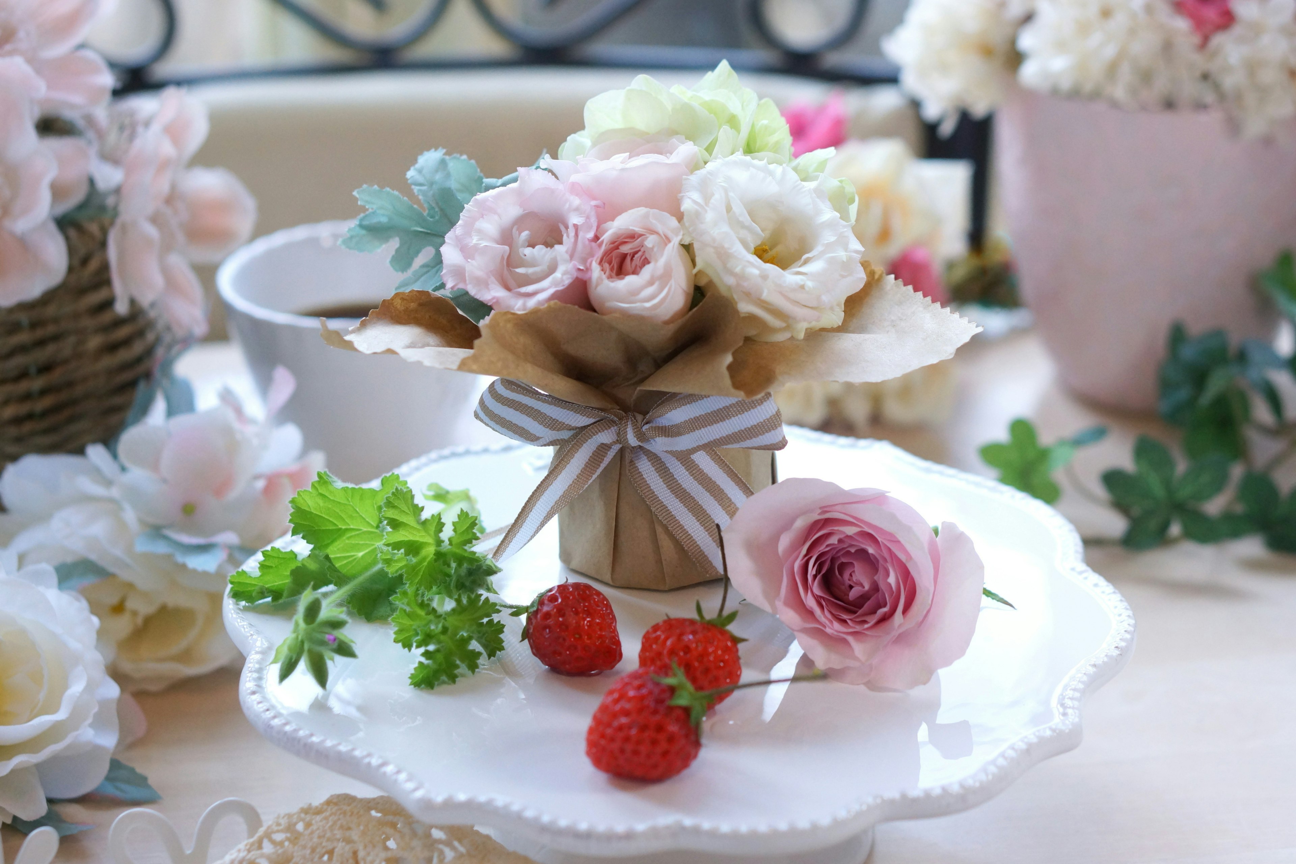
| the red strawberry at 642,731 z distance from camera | 44.5 centimeters |
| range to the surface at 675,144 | 49.4 centimeters |
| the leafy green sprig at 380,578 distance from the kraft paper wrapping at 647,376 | 9.6 centimeters |
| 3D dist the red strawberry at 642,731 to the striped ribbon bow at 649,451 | 9.7 centimeters |
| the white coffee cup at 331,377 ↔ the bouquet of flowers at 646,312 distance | 20.1 centimeters |
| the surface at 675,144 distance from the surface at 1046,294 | 32.2 centimeters |
